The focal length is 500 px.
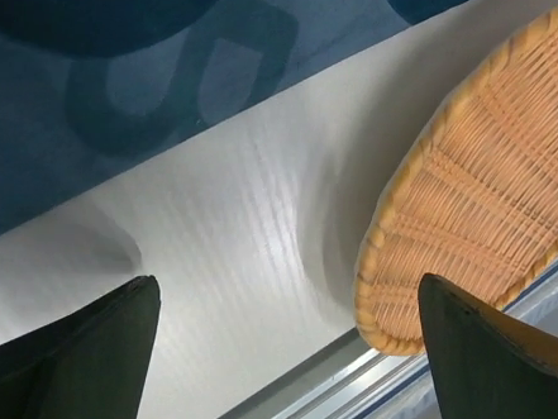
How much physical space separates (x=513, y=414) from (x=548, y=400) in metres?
0.014

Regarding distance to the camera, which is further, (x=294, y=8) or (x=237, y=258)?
(x=237, y=258)

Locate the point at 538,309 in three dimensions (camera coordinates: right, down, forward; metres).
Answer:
(0.202, 0.078, 0.379)

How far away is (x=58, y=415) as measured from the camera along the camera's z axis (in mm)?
87

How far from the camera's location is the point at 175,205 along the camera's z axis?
0.470 feet

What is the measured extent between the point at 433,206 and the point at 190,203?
0.107 meters

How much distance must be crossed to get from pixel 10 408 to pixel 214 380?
138mm

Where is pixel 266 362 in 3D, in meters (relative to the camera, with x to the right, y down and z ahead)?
(-0.006, 0.068, 0.218)

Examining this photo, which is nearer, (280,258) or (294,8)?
(294,8)

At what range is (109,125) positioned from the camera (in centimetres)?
11.9

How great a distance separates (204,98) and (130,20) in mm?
27

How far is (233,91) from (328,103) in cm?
3.5

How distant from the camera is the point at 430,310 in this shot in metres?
0.137

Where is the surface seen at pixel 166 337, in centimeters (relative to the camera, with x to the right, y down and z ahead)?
(-3.9, 4.5, 17.2)

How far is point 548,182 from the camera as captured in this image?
25.2 cm

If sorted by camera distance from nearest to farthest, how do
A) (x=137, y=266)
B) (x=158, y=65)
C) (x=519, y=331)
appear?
(x=519, y=331)
(x=158, y=65)
(x=137, y=266)

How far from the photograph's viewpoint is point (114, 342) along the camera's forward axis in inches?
4.48

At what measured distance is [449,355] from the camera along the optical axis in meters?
0.120

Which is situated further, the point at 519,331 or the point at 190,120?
the point at 190,120

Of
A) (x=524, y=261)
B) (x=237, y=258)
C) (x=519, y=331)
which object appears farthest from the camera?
(x=524, y=261)

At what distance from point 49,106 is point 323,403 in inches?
8.83

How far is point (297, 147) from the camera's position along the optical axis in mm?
157

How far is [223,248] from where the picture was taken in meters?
0.164
